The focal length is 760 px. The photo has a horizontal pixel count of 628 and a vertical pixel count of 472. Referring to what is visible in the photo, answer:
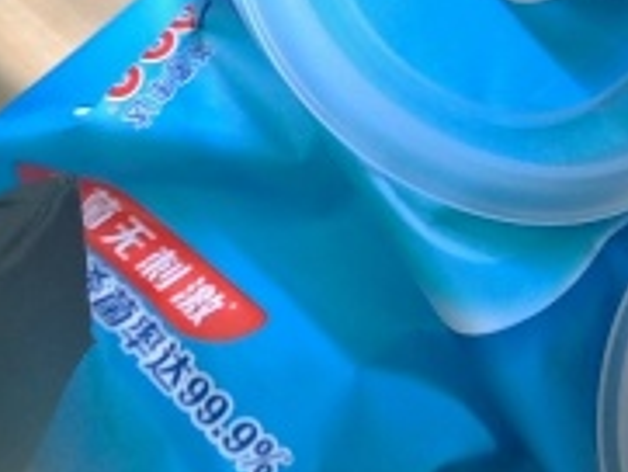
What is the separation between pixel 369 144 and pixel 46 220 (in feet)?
0.147

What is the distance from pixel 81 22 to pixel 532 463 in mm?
159

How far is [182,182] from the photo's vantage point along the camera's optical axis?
0.378 ft

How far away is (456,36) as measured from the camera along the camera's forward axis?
0.359 feet

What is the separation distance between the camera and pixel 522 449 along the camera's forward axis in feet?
0.353

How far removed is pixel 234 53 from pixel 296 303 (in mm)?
39

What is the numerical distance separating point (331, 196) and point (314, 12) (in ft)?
0.088

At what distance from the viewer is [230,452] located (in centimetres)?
11.0

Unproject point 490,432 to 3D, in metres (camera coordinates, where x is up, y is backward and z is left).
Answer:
(-0.027, -0.107, -0.024)

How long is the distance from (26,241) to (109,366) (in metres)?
0.042

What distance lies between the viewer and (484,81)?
0.108 meters

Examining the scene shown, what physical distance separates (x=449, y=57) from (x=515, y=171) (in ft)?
0.064

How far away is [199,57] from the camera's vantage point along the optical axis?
0.114 metres

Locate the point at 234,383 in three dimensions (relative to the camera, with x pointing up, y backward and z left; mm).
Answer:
(-21, -111, 12)

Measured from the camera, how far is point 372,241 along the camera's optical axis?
0.110 meters

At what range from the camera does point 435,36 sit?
0.109m

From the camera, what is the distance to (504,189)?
0.104 meters

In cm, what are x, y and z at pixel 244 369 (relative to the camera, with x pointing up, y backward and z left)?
(-1.9, -11.2, 1.0)
